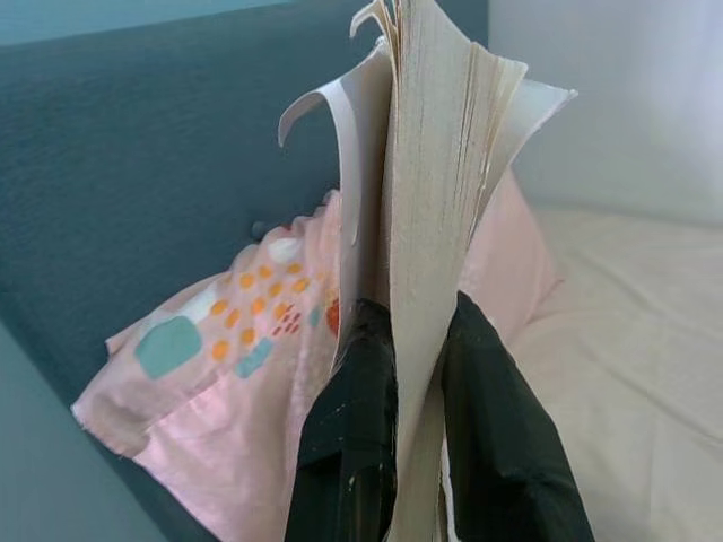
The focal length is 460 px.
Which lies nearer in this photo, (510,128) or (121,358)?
(510,128)

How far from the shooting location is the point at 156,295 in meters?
0.432

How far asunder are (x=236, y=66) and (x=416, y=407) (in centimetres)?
46.0

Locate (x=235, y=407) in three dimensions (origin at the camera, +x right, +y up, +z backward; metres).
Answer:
(-0.106, -0.113, -0.379)

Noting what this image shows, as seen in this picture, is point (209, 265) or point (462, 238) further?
point (209, 265)

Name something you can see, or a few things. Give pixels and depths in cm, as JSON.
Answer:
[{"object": "thick paperback book", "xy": [435, 169], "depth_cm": 8.6}]

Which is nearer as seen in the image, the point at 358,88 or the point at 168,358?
the point at 358,88

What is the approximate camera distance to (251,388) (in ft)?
1.251

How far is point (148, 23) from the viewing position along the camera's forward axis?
43.9 centimetres

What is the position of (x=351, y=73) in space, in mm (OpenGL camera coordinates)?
(-3, 39, -92)

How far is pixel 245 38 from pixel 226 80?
0.051m

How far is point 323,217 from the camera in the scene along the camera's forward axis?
466 mm

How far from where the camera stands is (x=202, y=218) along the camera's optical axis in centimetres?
45.7

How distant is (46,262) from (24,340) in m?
0.080

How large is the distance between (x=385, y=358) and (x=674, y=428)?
2.051 ft

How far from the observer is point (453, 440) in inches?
2.82

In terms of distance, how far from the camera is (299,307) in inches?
15.92

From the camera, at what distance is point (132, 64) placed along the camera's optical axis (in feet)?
1.254
